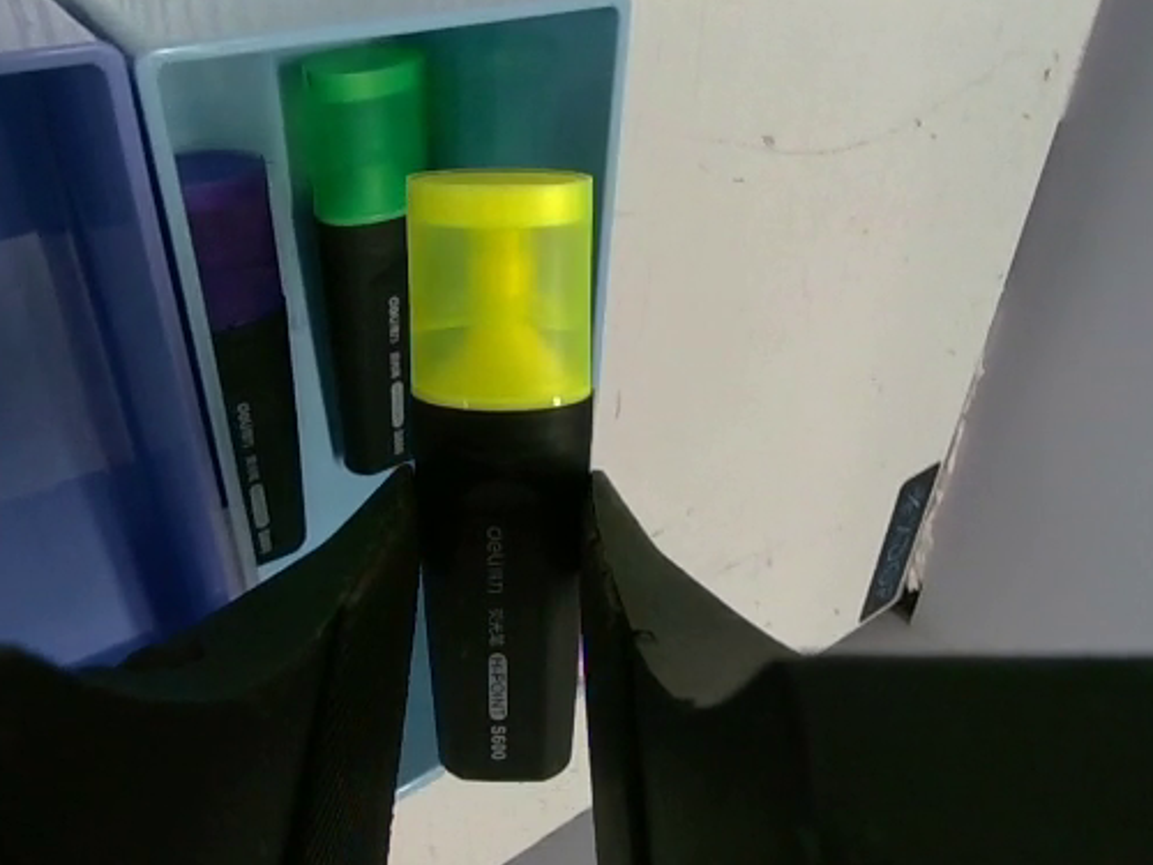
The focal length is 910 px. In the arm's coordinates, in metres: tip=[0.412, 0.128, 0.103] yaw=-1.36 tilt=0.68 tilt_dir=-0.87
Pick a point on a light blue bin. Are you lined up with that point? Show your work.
Light blue bin: pixel (524, 44)
Where the gripper would land if lowered straight down: (311, 298)
Error right in the picture ≈ 0.032 m
Error up in the picture ≈ 0.058 m
Picture right, in the arm's axes = (cos(yaw), sin(yaw)) = (cos(-1.36), sin(-1.36)) = (0.209, -0.978)
Picture up, in the arm's axes = (-sin(yaw), cos(yaw)) = (0.978, 0.209)
Move = error right × picture right + error up × picture up = 0.032 × (0.209, -0.978) + 0.058 × (0.978, 0.209) = (0.063, -0.019) m
Goal = tip + move = (0.412, 0.128) + (0.063, -0.019) = (0.475, 0.109) m
Length of the move = √(0.063² + (-0.019)²) = 0.066 m
Lined up (within 0.02 m)? 0.066 ≥ 0.02, so no
